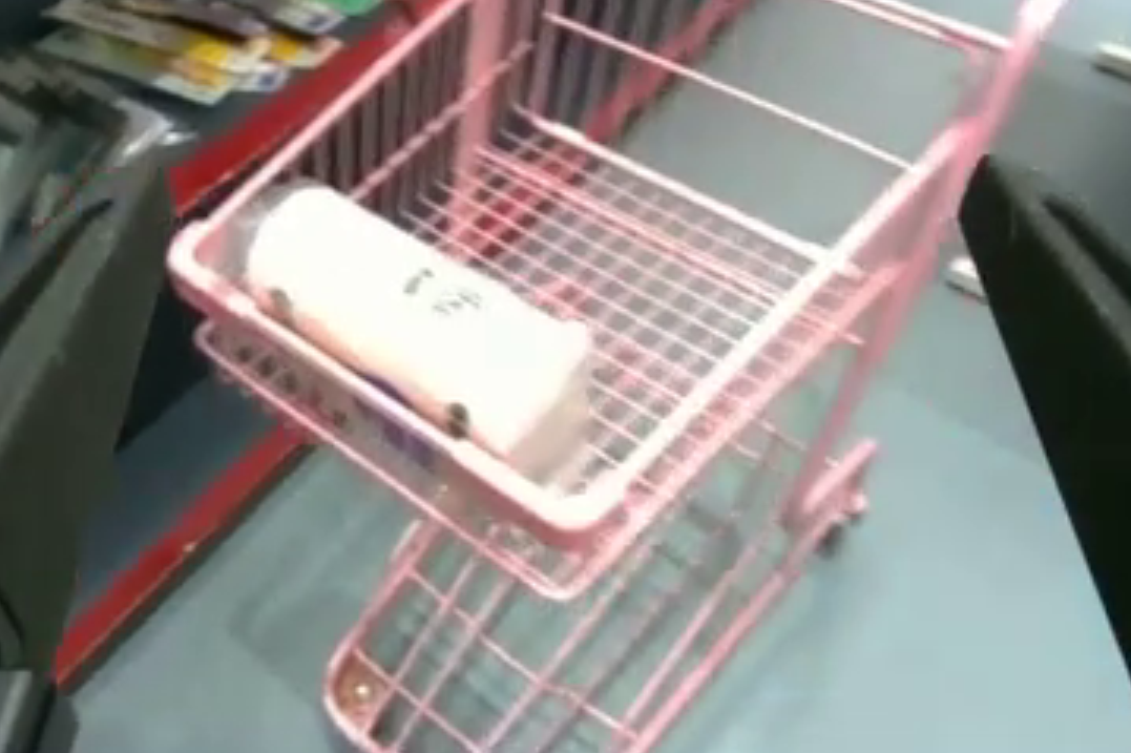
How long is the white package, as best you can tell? 8.4 inches.
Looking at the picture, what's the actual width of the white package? 3.0 inches.
